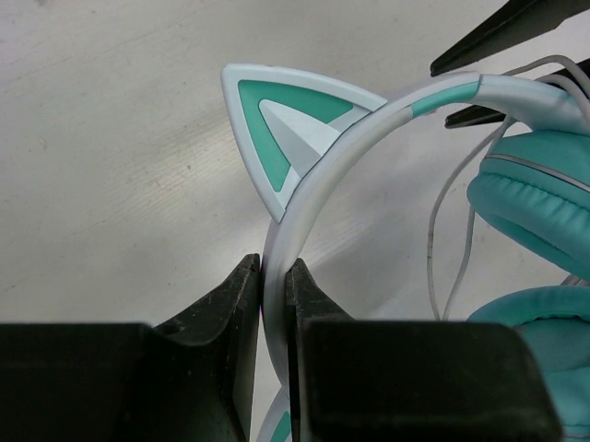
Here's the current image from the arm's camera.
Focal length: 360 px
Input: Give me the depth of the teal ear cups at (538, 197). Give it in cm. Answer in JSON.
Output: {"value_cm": 12.7}
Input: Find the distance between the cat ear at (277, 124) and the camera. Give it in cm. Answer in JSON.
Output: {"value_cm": 11.5}
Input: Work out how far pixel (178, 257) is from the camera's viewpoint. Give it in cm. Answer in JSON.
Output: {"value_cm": 25.2}
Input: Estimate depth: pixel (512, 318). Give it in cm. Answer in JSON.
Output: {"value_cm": 17.2}
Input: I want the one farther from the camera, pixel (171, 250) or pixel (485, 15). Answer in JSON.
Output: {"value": "pixel (485, 15)"}
